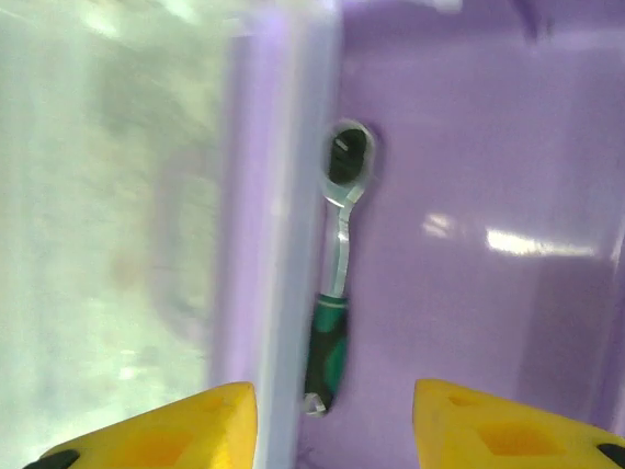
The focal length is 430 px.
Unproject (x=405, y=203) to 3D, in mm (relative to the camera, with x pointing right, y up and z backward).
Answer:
(45, 15, -205)

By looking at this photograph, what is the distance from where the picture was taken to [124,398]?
1.222 feet

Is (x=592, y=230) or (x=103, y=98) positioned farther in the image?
(x=103, y=98)

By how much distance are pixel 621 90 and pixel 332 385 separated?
183 mm

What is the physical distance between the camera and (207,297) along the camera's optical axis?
0.30m

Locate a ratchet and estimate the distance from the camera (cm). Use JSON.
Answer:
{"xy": [337, 273], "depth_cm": 22.1}

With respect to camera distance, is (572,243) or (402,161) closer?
(572,243)

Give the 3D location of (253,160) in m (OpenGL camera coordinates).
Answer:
(-0.036, 0.045, -0.264)

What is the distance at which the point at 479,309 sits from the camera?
187mm

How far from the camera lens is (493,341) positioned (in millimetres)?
184

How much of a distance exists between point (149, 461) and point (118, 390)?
13.99 inches

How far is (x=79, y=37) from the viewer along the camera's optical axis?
377 millimetres

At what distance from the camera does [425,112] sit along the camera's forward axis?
0.641ft

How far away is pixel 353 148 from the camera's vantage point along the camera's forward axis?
20.2 cm

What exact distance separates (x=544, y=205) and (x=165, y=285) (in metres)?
0.26

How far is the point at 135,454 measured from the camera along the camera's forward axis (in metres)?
0.07

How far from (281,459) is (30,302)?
36.2 cm

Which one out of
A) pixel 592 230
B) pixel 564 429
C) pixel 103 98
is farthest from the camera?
pixel 103 98
